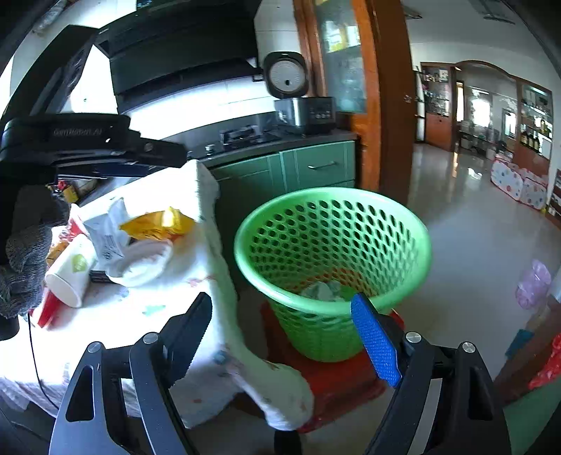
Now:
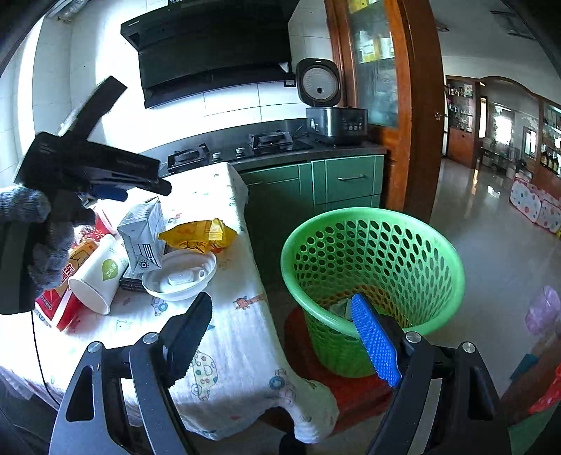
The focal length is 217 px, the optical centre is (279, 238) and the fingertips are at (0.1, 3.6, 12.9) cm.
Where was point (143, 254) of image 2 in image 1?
[107, 246]
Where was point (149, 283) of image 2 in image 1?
[114, 273]
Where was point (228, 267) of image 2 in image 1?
[184, 252]
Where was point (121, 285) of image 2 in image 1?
[91, 278]
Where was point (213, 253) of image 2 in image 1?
[170, 240]
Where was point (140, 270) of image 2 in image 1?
[105, 261]
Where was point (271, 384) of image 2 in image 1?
[216, 359]
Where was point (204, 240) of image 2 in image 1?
[159, 227]
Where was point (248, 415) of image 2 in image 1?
[209, 398]
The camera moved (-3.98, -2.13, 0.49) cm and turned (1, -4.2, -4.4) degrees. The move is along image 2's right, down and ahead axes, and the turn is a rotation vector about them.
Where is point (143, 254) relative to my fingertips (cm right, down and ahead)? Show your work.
Same point in image 1: (107, 246)
Lens distortion: too large to triangulate
Depth by eye ≈ 20.9 cm
Right of the camera ≈ -15.3 cm
Down from the camera ≈ 1.9 cm
Offset = (right, down, depth) - fingertips = (-15.3, 1.9, 20.9) - (0.1, 3.6, 12.9) = (-15.4, -1.7, 8.0) cm
Between the fingers? no
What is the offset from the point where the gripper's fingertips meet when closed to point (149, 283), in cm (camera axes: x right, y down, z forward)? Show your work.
Same point in image 1: (114, 273)
Lens distortion: too large to triangulate
Depth by eye ≈ 21.9 cm
Right of the camera ≈ -15.4 cm
Down from the camera ≈ 5.4 cm
Offset = (right, down, depth) - fingertips = (-15.4, 5.4, 21.9) - (0.1, 3.6, 12.9) = (-15.5, 1.8, 9.0) cm
Between the fingers? no
